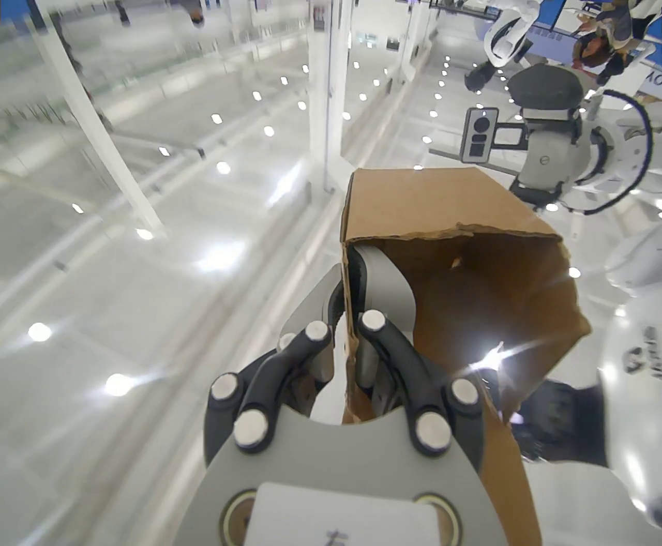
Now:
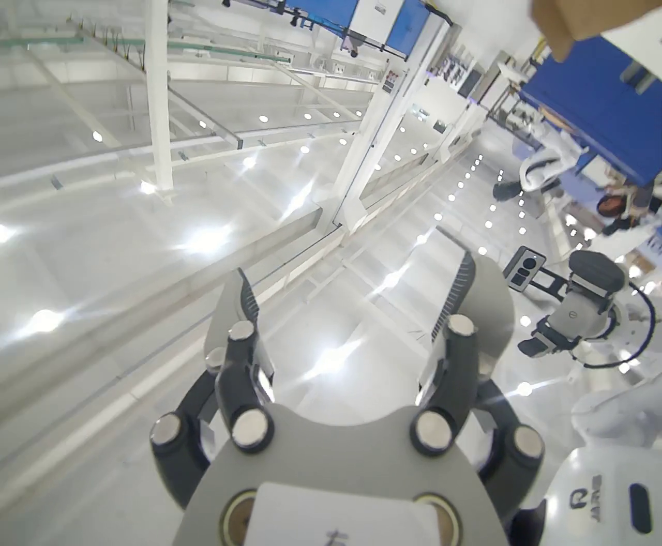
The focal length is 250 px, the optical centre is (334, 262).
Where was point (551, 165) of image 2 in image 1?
[514, 28]
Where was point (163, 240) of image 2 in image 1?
[181, 274]
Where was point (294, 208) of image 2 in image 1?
[283, 192]
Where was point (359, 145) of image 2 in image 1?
[317, 100]
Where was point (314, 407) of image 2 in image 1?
hidden
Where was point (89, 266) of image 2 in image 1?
[128, 324]
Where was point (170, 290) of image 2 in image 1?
[206, 314]
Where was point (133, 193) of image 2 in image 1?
[134, 244]
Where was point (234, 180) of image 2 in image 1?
[217, 191]
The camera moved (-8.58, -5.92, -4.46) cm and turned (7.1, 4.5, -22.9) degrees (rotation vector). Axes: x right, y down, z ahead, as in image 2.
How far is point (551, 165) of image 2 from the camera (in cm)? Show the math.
Match in image 1: (514, 28)
Lens distortion: too large to triangulate
Depth ~ 173.3 cm
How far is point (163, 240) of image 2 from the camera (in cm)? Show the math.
Match in image 1: (181, 274)
Lens distortion: too large to triangulate
Depth ~ 383.4 cm
